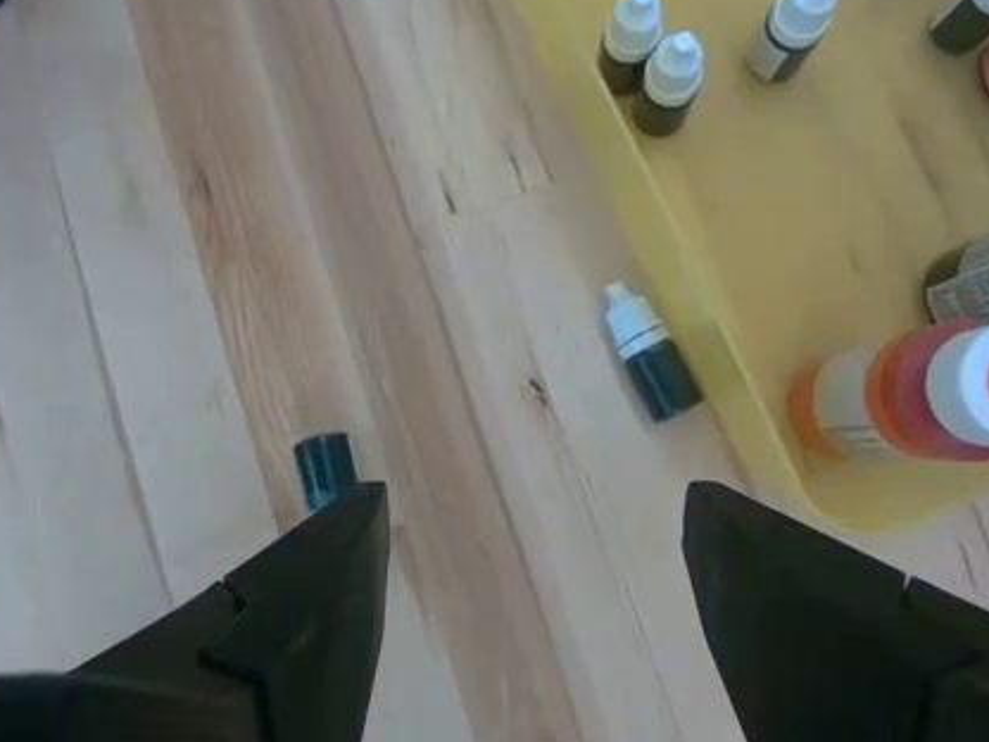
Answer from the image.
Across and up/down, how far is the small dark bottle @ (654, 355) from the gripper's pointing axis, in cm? In the gripper frame, pointing the fingers straight at the small dark bottle @ (654, 355) calls for a shift of 5.1 centimeters to the right and 2.5 centimeters down.
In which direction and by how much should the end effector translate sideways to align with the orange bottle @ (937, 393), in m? Looks like 0.098 meters to the right.
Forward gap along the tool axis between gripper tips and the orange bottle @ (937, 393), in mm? Something like 68 millimeters.
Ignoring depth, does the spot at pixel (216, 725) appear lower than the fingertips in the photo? Yes.
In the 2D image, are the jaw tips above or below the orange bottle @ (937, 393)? The jaw tips appear below the orange bottle @ (937, 393) in the 2D image.
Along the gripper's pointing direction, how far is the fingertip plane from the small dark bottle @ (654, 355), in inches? Around 5.6 inches forward.
